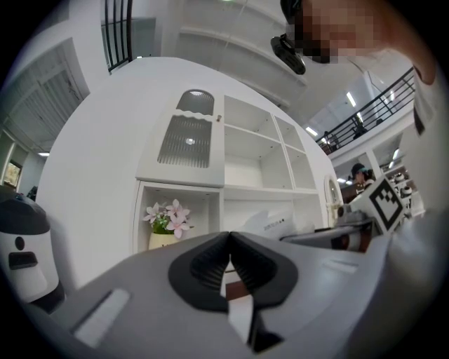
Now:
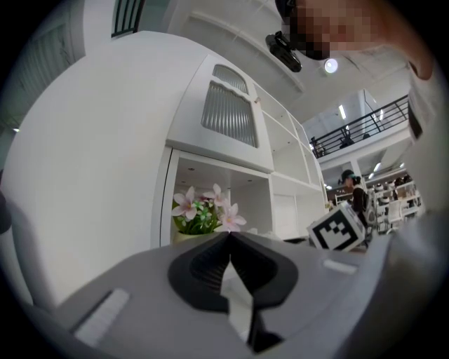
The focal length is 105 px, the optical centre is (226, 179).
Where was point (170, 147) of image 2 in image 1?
[138, 179]
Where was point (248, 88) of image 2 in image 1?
[214, 107]
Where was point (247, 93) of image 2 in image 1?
[210, 114]
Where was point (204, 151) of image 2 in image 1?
[158, 180]
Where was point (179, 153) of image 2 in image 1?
[144, 183]
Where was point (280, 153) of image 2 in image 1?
[266, 159]
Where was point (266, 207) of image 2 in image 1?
[219, 218]
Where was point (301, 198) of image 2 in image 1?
[298, 202]
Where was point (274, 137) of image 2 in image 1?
[254, 145]
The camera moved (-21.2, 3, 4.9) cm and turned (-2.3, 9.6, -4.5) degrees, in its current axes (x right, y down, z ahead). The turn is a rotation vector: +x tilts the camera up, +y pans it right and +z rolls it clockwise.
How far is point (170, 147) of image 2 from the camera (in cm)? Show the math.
Same point in image 1: (138, 179)
Lens distortion: too large to triangulate
Estimated depth ≈ 18.3 cm
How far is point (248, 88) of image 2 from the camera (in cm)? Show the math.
Same point in image 1: (214, 107)
Lens distortion: too large to triangulate
Estimated depth ≈ 40.9 cm
